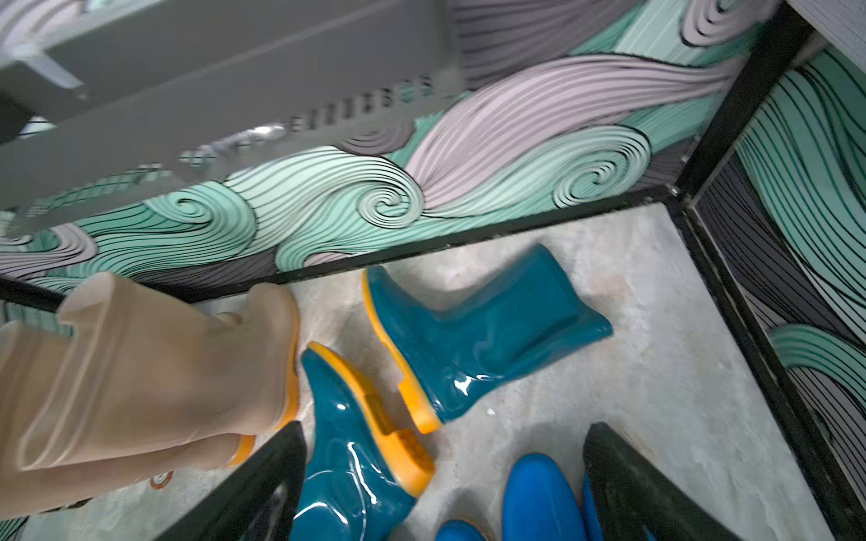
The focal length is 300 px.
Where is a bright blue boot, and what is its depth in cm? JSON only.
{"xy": [539, 508], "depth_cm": 32.4}
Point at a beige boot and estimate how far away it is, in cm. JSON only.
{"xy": [169, 376], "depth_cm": 30.3}
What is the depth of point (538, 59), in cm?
33.3
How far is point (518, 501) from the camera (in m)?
0.334
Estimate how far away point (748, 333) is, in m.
0.400
